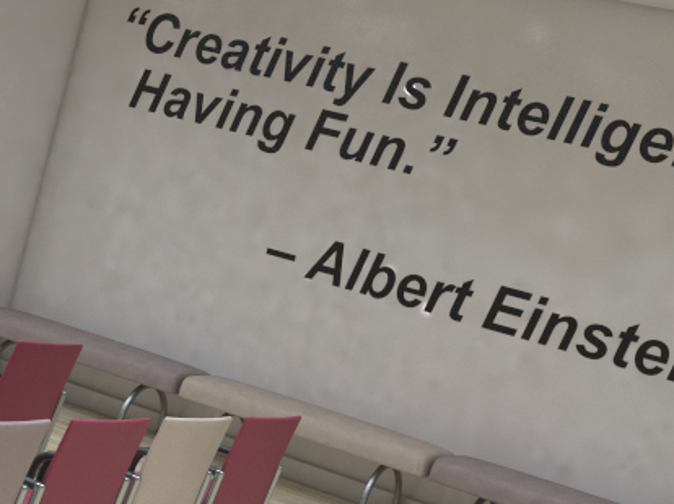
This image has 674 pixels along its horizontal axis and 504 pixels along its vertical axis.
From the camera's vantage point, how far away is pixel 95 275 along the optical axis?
1060cm

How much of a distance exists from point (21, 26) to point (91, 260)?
1.71 m

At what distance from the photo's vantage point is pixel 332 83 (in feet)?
32.2

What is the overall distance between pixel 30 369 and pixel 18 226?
4.28 metres

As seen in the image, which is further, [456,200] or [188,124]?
[188,124]

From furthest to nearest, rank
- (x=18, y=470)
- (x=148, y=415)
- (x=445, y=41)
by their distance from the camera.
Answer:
(x=148, y=415)
(x=445, y=41)
(x=18, y=470)

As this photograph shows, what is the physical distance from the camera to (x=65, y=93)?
10886 millimetres

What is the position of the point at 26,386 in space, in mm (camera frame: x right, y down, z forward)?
(-1397, 611, 6727)

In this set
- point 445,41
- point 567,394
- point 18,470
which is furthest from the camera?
point 445,41

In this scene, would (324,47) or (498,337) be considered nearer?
(498,337)

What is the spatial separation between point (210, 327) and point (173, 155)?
4.18ft

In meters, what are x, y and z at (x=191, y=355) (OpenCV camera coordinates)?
(-1.00, 0.72, 10.14)

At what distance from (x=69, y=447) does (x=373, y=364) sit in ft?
14.9

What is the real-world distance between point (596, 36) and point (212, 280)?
315 centimetres

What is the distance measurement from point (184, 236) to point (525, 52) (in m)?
2.77

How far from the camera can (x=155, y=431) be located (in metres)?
10.2

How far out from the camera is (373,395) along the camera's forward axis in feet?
31.0

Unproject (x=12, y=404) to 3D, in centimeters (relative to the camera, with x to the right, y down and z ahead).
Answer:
(-146, 69, 670)

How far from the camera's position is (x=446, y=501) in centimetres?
913

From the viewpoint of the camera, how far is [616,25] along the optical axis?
8893mm

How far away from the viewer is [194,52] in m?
10.4

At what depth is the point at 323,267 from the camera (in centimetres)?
972
